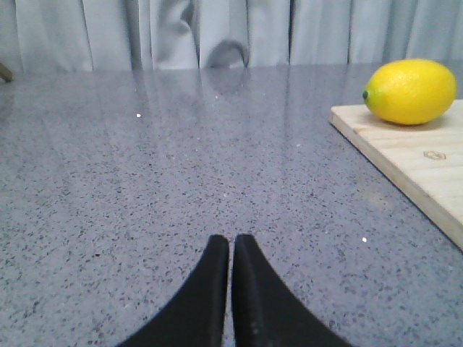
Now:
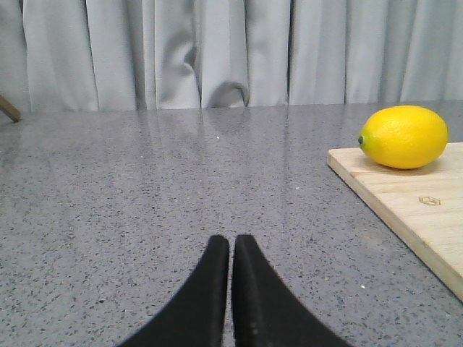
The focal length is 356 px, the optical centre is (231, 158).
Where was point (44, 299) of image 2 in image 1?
[39, 253]
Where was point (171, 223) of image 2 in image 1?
[168, 179]
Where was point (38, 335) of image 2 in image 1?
[33, 287]
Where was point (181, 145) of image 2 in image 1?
[178, 105]
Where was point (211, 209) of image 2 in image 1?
[209, 165]
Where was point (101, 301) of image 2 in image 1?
[97, 255]
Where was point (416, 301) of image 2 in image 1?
[418, 254]
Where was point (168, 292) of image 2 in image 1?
[166, 245]
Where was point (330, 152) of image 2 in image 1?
[332, 109]
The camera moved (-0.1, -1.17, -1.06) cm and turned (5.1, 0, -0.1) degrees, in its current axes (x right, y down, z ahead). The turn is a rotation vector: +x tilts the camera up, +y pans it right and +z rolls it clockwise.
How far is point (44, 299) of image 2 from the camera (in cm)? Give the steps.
Match in image 1: (39, 253)
Lens distortion: small
Corrected for the turn = (39, 253) rotated by (-5.1, 0, 0.1) degrees = (33, 288)
Parallax in x = 33 − 44 = -11 px
Pixels from centre = 33 − 231 = -198 px
Depth = (focal length × move right − pixels from centre × move ahead) ÷ parallax = (356 × (-0.1) − (-198) × (-1.06)) ÷ (-11) = (-35.6 − 209.88) ÷ (-11) = -245.48 ÷ (-11) = 22.3 cm
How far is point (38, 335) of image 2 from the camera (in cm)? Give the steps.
Match in image 1: (33, 287)
Lens distortion: small
Corrected for the turn = (33, 287) rotated by (-5.1, 0, 0.1) degrees = (25, 324)
Parallax in x = 25 − 38 = -13 px
Pixels from centre = 25 − 231 = -206 px
Depth = (focal length × move right − pixels from centre × move ahead) ÷ parallax = (356 × (-0.1) − (-206) × (-1.06)) ÷ (-13) = (-35.6 − 218.36) ÷ (-13) = -253.96 ÷ (-13) = 19.5 cm
